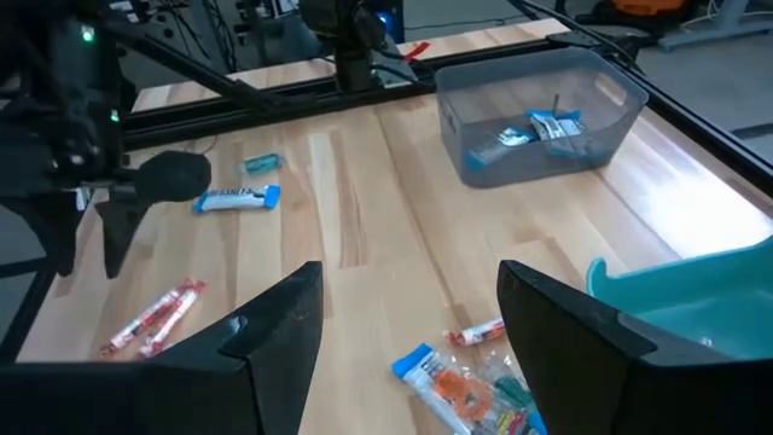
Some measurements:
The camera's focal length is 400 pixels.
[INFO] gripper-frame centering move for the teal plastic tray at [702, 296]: 24.2 cm right and 11.6 cm down.
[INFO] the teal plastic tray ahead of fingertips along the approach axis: 17.3 cm.
